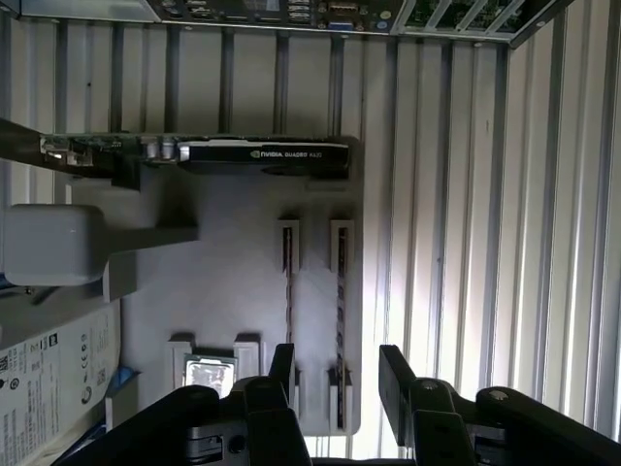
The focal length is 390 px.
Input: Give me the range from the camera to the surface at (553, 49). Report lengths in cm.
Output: About 27 centimetres.
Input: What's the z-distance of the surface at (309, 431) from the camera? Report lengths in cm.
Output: About 28 centimetres.
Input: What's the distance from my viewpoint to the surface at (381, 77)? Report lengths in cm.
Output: About 27 centimetres.
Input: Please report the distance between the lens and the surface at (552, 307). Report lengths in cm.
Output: About 28 centimetres.
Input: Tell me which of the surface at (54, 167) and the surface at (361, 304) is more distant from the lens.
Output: The surface at (361, 304).
